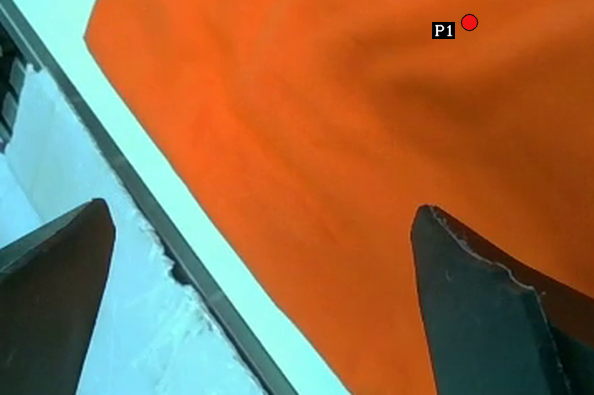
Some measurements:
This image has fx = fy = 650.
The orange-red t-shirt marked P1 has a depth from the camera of 0.177 metres.
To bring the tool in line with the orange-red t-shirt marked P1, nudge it right.
